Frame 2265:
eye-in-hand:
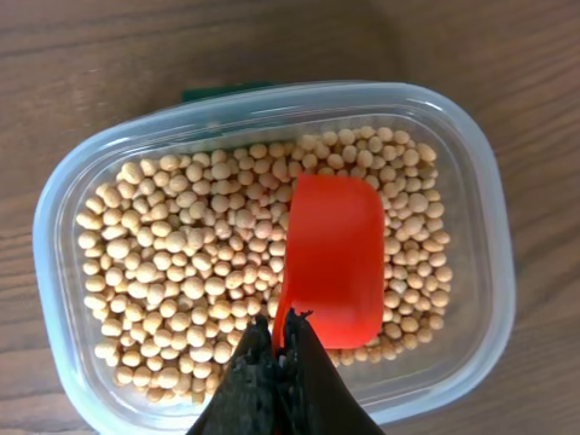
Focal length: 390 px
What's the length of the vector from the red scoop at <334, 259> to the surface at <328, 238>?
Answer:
0.7 centimeters
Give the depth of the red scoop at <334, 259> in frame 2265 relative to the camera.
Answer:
12.8 centimeters
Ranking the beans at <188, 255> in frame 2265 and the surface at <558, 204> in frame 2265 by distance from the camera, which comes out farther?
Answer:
the surface at <558, 204> in frame 2265
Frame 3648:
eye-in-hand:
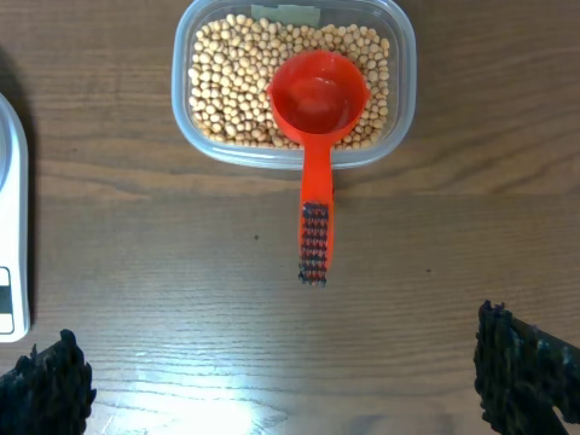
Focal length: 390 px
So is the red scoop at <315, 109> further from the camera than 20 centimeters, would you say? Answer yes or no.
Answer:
yes
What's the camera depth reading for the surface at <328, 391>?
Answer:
32.6 centimeters
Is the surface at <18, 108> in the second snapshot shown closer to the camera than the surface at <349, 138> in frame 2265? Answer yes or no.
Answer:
no
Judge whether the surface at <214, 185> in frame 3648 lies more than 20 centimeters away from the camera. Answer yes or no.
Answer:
yes
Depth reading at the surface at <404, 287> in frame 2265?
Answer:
16.4 centimeters
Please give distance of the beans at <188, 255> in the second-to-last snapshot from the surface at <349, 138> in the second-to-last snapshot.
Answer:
7.8 centimeters
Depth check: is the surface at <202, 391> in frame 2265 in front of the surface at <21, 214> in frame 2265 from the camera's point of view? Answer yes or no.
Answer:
yes
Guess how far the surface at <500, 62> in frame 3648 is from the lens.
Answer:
33.7 centimeters
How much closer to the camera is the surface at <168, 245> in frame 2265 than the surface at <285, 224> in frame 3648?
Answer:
18.4 centimeters
